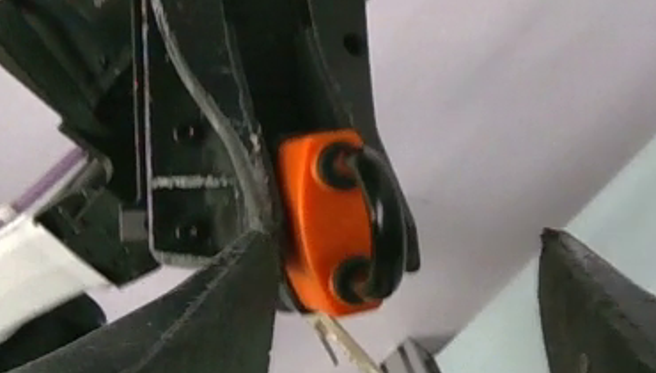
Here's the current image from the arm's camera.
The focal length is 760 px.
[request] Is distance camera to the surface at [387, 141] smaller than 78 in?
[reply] yes
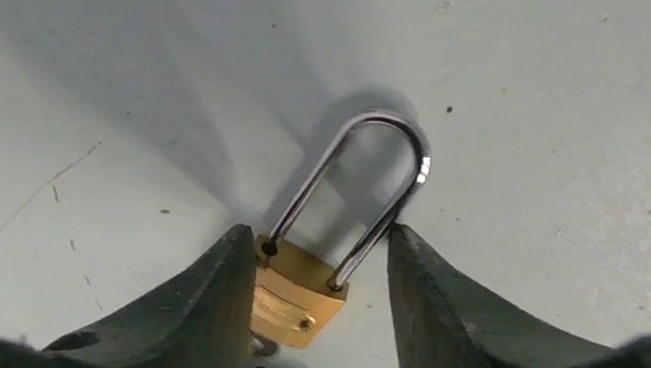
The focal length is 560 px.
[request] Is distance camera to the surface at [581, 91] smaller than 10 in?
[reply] yes
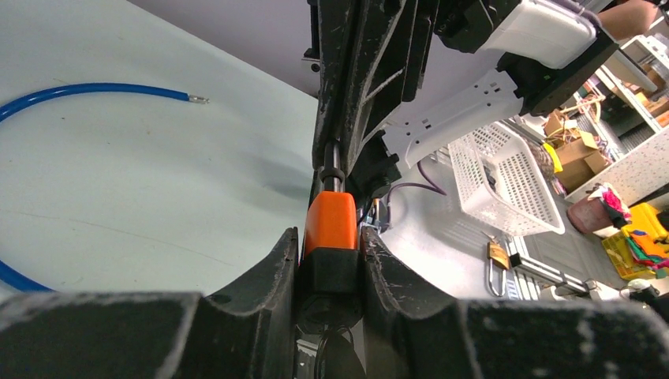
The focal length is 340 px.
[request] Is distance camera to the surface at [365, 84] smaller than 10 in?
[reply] yes
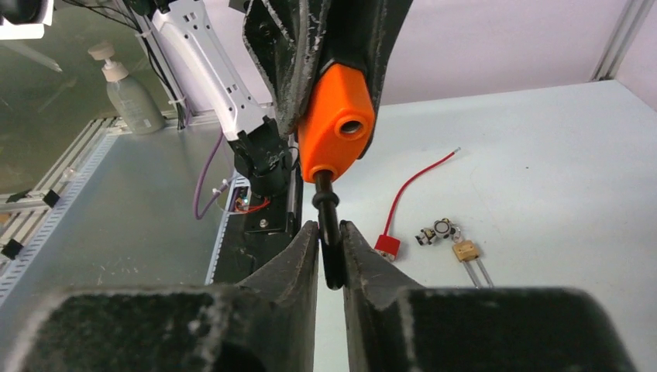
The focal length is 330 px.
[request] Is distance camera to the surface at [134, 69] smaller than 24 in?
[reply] no
